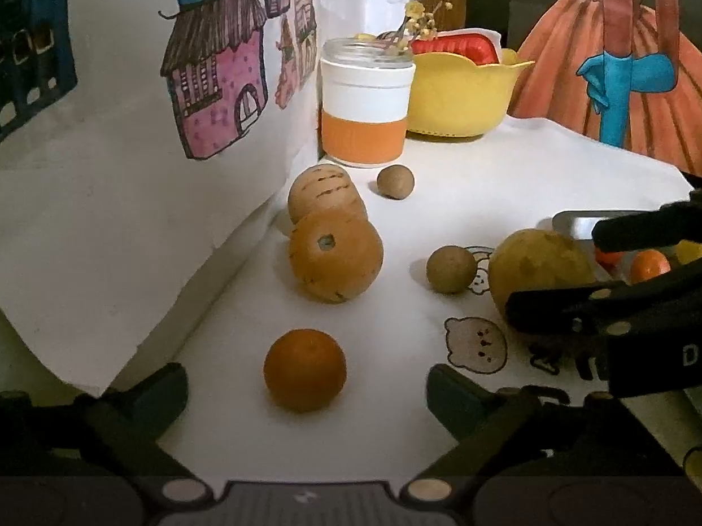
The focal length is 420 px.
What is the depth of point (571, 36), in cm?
60.4
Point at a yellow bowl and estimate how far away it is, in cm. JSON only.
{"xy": [458, 98], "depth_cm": 37.4}
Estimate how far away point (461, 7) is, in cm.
47.9
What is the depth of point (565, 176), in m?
0.369
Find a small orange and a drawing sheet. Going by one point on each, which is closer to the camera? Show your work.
Small orange: at (304, 371), depth ≈ 15.2 cm
Drawing sheet: at (100, 50), depth ≈ 10.8 cm
Compare the depths: 10.8 < 15.2
Answer: drawing sheet
